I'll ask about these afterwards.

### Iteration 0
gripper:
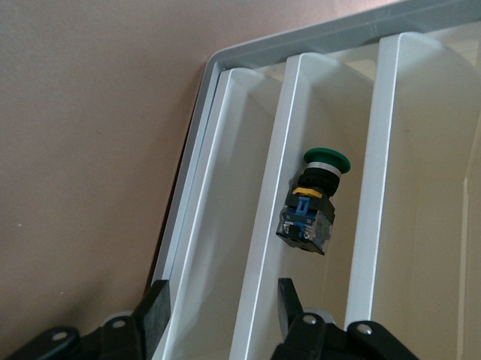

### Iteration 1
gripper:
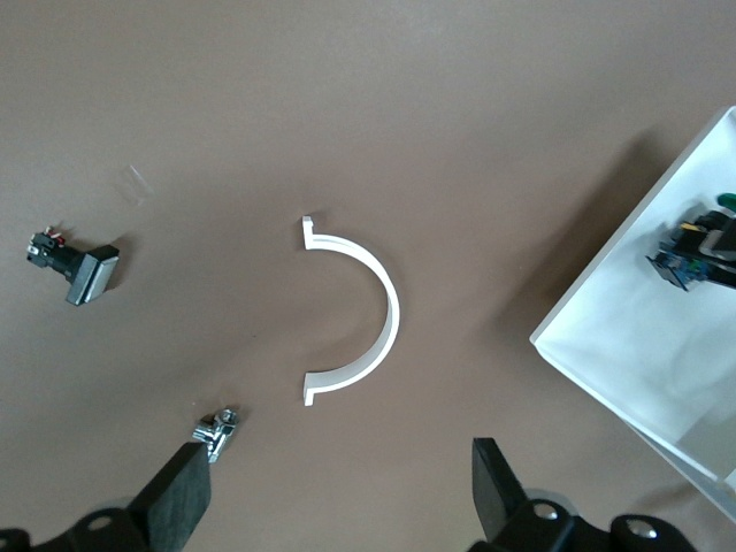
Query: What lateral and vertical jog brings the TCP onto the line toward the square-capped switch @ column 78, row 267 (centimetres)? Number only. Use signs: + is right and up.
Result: [-23.6, 5.5]
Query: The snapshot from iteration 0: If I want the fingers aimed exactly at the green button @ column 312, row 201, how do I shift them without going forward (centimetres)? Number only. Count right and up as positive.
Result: [6.1, 4.5]
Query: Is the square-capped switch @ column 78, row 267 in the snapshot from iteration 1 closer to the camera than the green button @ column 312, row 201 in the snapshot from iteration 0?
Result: No
